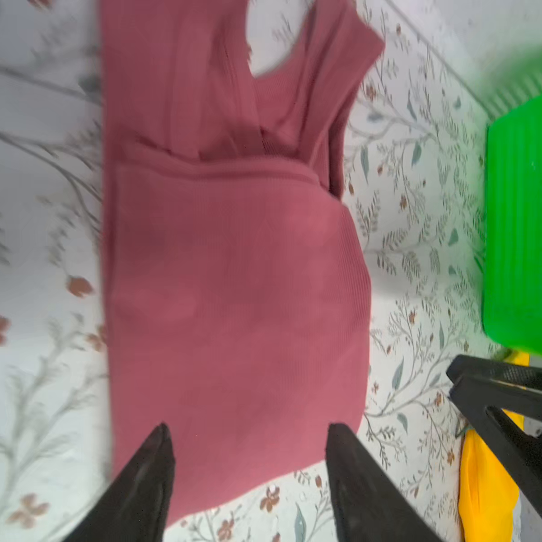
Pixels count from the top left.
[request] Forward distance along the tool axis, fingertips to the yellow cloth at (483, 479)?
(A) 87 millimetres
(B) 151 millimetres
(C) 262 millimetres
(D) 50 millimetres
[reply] (B)
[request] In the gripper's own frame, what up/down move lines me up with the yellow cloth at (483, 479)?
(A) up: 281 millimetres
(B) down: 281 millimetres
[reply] (B)
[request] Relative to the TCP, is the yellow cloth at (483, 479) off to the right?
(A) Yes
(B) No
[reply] (A)
